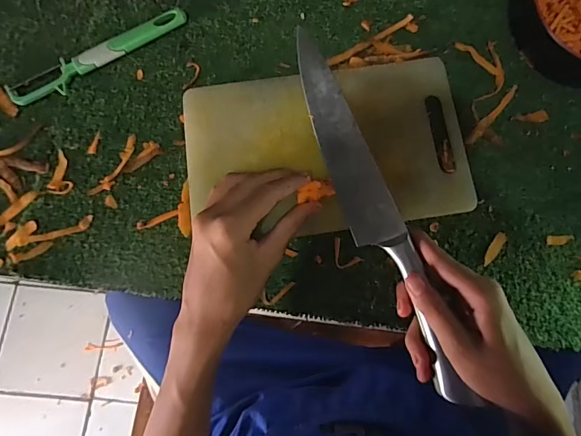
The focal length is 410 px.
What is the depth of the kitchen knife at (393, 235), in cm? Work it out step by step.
Edge pixels: (295, 35), (470, 405)
Actual span across the line of sight ≈ 32.9 cm
Apparent span = √((470 - 295)² + (405 - 35)²) = 409 px
Distance = focal length × actual span / apparent span = 410 × 32.9 / 409 = 33.0 cm
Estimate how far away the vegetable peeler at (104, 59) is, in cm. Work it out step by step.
Edge pixels: (11, 103), (186, 14)
Actual span across the line of sight ≈ 18.6 cm
Apparent span = √((186 - 11)² + (103 - 14)²) = 196 px
Distance = focal length × actual span / apparent span = 410 × 18.6 / 196 = 38.9 cm
